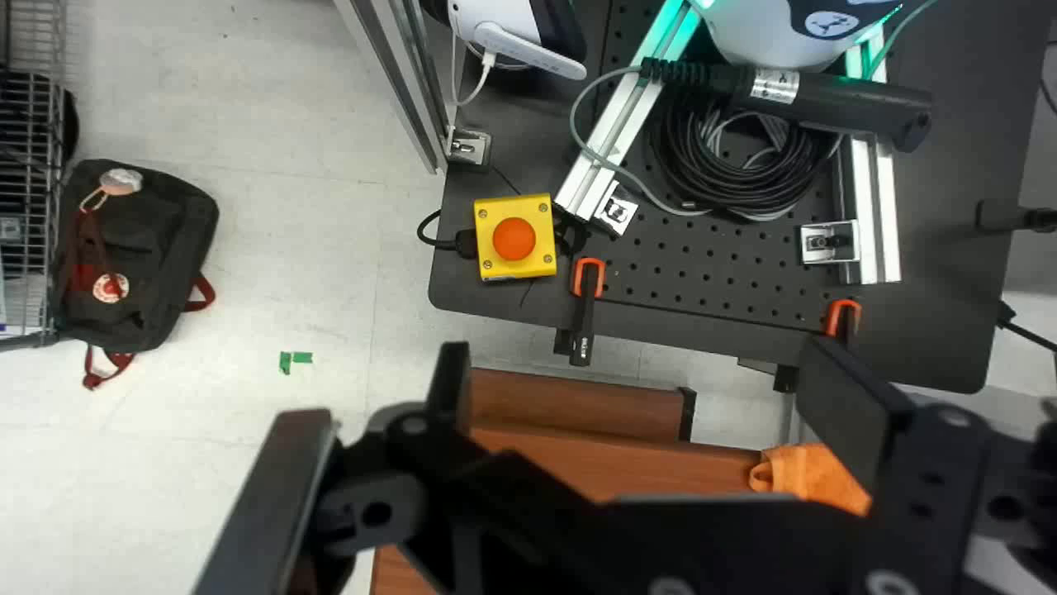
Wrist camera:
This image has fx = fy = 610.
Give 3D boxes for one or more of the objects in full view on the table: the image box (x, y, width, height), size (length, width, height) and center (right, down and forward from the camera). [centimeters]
- orange black clamp: [568, 258, 37, 109]; [11.1, 3.0, 1.9]; [6.0, 1.5, 62.0] cm

